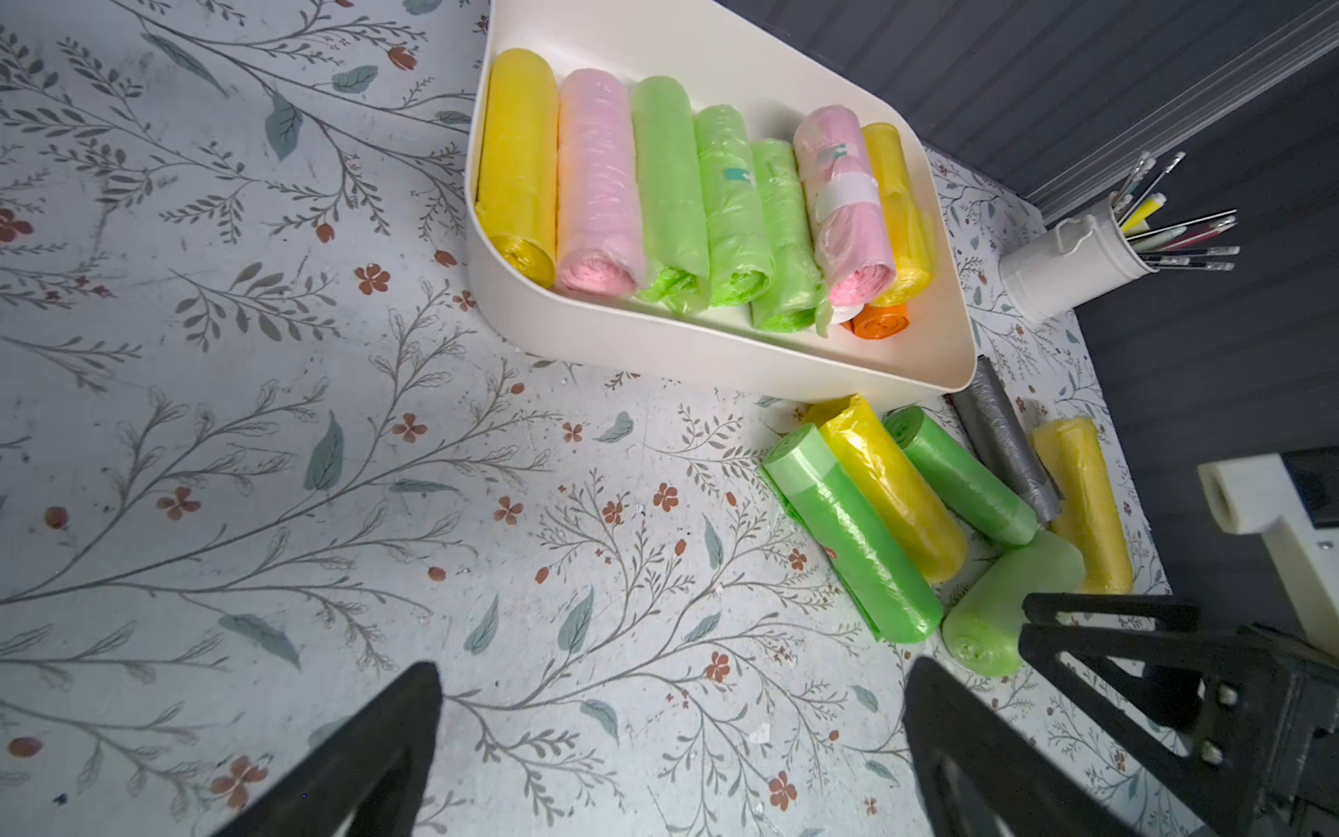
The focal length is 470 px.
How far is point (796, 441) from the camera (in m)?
0.30
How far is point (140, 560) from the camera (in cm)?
17.9
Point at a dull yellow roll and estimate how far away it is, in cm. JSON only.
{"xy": [1067, 443], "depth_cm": 46.0}
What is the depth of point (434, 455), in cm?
23.7
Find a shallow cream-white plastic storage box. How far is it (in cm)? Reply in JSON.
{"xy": [685, 39], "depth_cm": 34.8}
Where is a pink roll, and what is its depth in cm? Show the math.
Pixel: (602, 259)
Edges: (558, 182), (636, 183)
Size in pixels = sqrt((636 - 558)^2 + (183 - 182)^2) = 78 px
Real size ≈ 4.5 cm
Distance from the camera = focal length * real size / size in pixels = 470 * 4.5 / 78 = 27.1 cm
